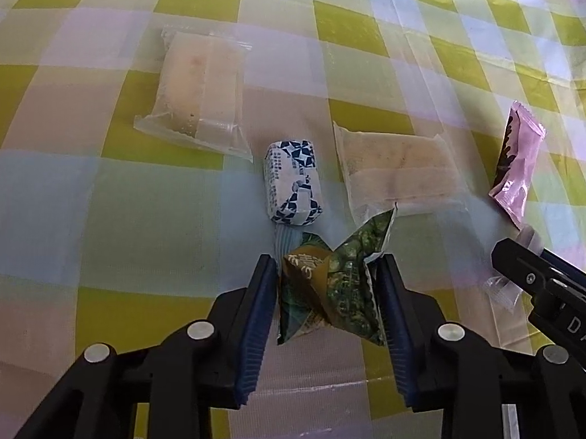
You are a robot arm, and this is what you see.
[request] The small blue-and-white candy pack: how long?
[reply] 37 millimeters
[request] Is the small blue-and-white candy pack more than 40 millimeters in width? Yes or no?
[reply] No
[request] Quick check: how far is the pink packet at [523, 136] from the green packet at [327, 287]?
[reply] 189 millimeters
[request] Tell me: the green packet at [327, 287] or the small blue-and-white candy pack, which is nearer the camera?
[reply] The green packet
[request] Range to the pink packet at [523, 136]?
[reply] 220 millimeters
